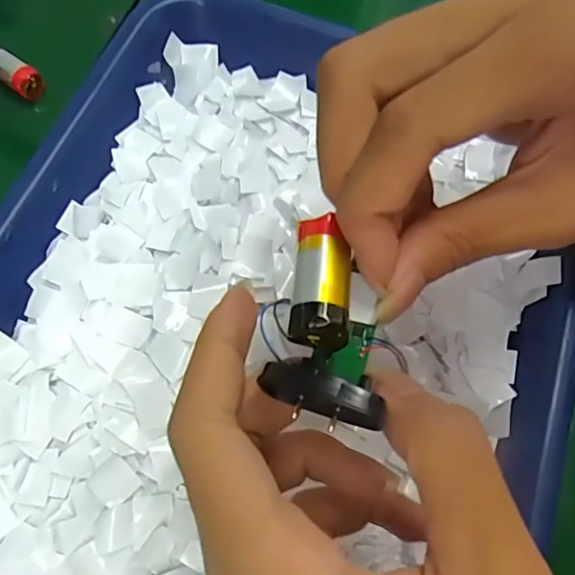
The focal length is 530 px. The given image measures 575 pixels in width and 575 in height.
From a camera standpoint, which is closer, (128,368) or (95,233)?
(128,368)

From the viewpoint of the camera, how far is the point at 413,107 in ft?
0.40

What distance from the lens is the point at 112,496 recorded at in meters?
0.20

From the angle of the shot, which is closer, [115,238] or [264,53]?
[115,238]

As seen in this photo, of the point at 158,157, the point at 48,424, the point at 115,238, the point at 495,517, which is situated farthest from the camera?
the point at 158,157

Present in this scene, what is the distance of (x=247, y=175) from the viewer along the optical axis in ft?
0.84

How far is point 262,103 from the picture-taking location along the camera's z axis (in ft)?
0.92

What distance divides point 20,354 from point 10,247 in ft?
0.15

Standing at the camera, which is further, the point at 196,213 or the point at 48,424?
the point at 196,213

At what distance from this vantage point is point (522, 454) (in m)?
0.21

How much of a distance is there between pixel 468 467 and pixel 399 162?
0.07m

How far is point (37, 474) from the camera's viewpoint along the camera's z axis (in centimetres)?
20.7

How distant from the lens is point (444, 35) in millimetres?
131

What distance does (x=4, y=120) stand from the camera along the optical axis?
0.31m

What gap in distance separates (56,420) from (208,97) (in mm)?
178

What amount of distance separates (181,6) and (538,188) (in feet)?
0.72

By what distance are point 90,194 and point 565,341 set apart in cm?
22.3

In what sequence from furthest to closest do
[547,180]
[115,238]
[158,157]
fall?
[158,157] → [115,238] → [547,180]

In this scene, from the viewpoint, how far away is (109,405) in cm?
21.6

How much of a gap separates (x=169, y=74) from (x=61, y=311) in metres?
0.14

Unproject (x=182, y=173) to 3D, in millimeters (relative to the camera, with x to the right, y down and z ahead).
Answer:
(-52, -56, 261)

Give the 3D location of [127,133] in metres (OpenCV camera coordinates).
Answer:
(-0.081, -0.077, 0.265)

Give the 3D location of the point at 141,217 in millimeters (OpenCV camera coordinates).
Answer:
(-70, -34, 253)
